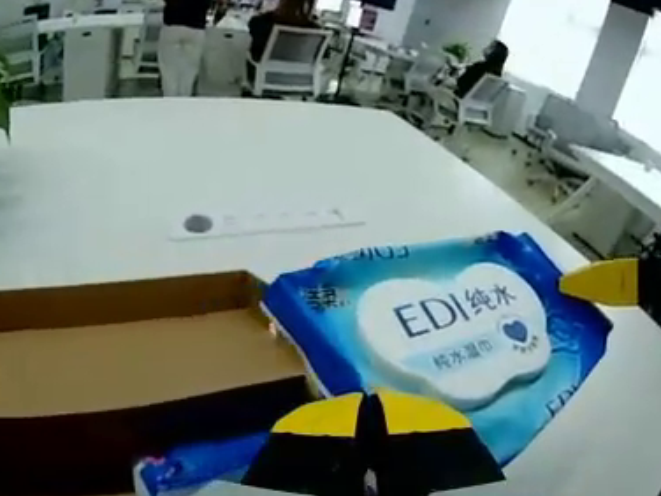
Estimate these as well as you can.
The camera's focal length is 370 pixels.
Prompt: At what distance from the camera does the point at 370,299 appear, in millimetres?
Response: Roughly 155 mm from the viewpoint.

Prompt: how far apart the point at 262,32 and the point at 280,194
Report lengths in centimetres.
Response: Looks like 218.0 cm.

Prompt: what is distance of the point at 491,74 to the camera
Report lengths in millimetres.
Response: Depth: 2800 mm.

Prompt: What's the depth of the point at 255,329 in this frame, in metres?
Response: 0.308 m or so.

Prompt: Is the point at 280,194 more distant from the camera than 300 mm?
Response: Yes.

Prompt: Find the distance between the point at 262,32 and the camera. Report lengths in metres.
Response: 2.220 m, roughly.

